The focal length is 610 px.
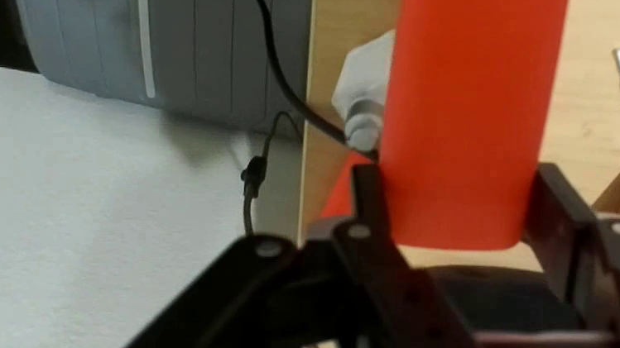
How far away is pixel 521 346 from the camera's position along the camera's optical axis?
3.75 inches

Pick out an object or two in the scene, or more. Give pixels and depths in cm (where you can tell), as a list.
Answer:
- long orange bar (479,45): 14.8 cm
- black cable (261,1)

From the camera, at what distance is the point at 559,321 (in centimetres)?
36.3

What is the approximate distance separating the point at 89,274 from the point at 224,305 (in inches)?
30.51

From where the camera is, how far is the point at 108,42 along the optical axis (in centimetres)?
99.5

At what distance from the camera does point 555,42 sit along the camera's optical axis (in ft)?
0.49

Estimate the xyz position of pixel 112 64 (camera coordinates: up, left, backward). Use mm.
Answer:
(182, 325, -1021)

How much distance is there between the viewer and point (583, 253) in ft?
0.43

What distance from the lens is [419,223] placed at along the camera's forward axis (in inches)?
6.55

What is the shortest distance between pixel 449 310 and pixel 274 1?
84.8cm

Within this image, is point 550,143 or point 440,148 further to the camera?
point 550,143

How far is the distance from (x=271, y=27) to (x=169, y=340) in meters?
0.78

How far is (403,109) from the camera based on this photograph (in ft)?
0.52

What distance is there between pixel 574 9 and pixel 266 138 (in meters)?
0.80

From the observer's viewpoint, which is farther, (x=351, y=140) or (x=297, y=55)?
(x=297, y=55)

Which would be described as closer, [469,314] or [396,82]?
[396,82]

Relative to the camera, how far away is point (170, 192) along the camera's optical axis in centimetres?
95.6

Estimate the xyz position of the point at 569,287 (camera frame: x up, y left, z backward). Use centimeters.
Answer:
(-2.6, -5.9, -13.7)
